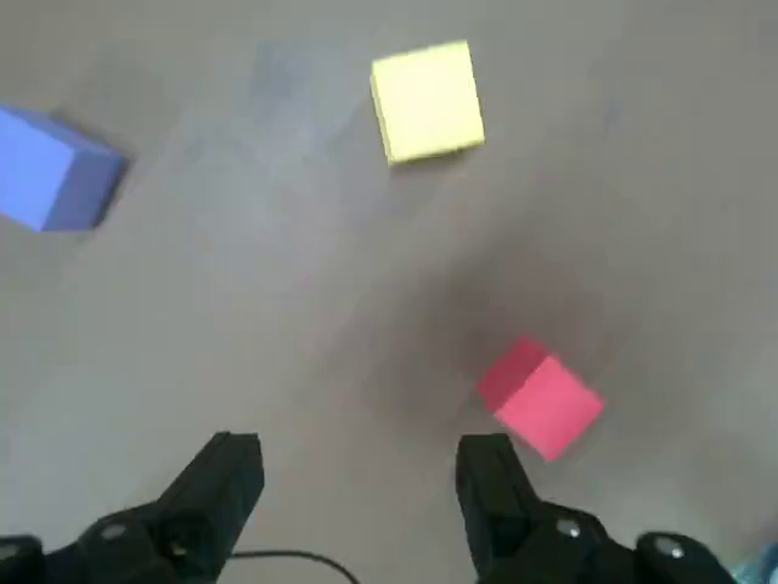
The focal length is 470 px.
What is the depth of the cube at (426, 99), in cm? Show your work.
Actual span ≈ 6.4 cm
Edge pixels: (416, 51), (437, 153)
Apparent span = sqrt((437 - 416)^2 + (153 - 51)^2) = 104 px
Depth = focal length * actual span / apparent span = 470 * 6.4 / 104 = 28.9 cm
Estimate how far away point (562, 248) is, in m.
0.381
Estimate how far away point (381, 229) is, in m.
0.369
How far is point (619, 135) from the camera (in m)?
0.366
